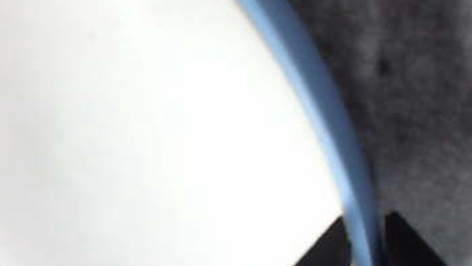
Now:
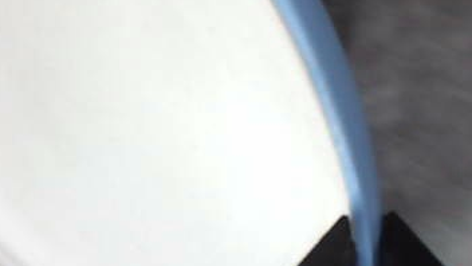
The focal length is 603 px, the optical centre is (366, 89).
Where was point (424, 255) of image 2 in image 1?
on the gripper
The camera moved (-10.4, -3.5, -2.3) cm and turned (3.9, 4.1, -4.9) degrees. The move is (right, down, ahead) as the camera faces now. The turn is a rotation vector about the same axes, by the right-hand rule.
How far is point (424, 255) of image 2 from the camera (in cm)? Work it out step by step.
Match in image 1: it moves with the camera, so can't triangulate
Depth ≈ 10.1 cm
